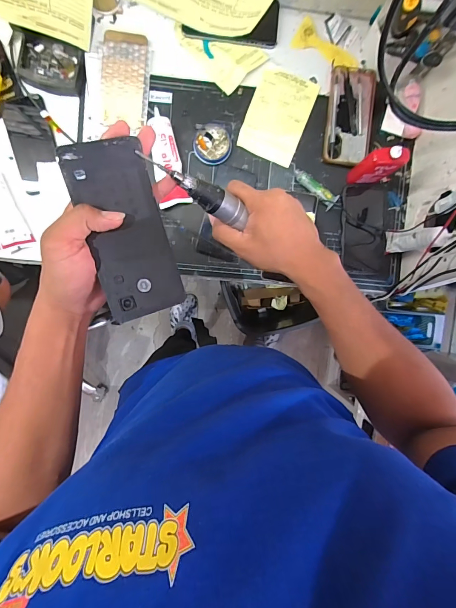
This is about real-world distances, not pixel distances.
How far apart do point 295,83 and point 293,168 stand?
142 millimetres

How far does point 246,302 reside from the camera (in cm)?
110.4

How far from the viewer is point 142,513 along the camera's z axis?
6.27 inches

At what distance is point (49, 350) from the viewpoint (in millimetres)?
304

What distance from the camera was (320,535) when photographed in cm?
15.1

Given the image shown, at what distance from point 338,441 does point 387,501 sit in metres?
0.042

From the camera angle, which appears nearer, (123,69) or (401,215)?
(123,69)

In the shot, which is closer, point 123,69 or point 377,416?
point 377,416

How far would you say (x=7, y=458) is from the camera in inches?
11.33

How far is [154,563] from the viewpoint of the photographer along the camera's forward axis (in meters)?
0.141

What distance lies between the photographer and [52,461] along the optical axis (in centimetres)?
31.5

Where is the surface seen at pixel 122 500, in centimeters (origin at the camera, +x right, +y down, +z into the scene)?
(-5.5, 10.3, 16.6)

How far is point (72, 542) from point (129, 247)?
0.228 meters

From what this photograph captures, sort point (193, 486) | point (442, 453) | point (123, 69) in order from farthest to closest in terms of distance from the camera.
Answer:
point (123, 69) → point (442, 453) → point (193, 486)

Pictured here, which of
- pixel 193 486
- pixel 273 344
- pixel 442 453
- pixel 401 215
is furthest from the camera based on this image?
pixel 273 344

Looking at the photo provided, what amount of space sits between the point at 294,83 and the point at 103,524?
65.4 cm

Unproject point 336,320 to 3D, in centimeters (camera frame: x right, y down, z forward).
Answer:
(12.0, 1.9, 35.3)

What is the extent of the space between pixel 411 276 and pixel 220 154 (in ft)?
1.264

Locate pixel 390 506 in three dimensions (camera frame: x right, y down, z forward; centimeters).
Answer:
(8.5, 10.7, 16.7)

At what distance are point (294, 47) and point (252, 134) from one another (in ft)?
0.521

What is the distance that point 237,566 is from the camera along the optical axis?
138mm

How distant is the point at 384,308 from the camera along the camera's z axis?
101.7 cm

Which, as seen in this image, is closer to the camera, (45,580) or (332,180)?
(45,580)
